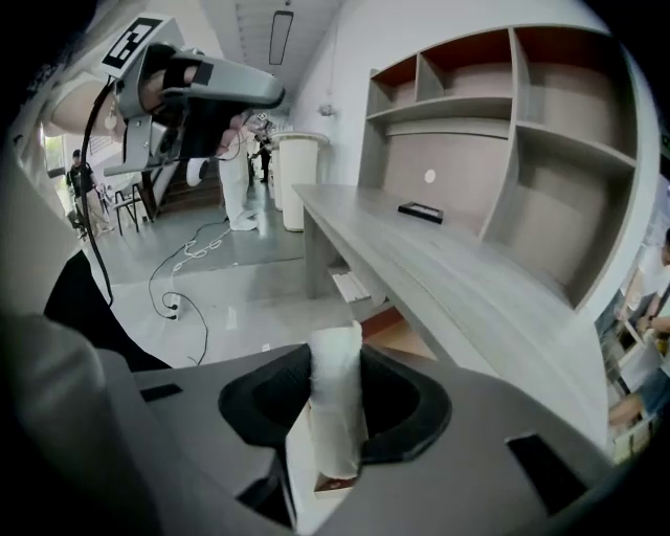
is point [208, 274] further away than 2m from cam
no

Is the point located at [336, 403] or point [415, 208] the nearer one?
point located at [336, 403]

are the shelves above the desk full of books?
No, they're empty.

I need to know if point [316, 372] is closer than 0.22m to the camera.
yes

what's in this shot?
A wrist-style camera view of dark gripper jaws holding a white piece of material in front of a pale desk with built-in shelves, with another gripper device at upper left and people in the background.

